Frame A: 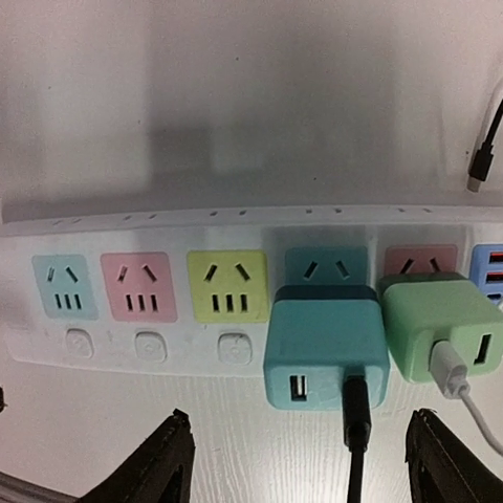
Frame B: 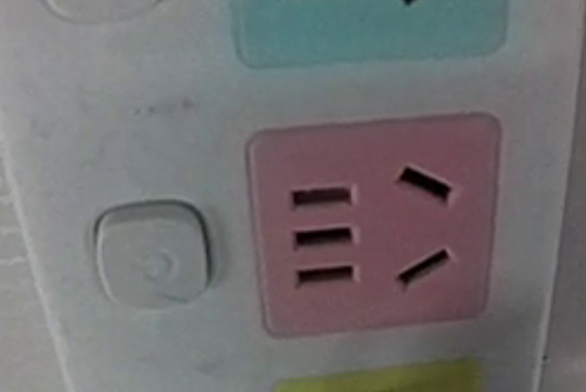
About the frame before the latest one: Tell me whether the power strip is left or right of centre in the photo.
left
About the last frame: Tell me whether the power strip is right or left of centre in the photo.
right
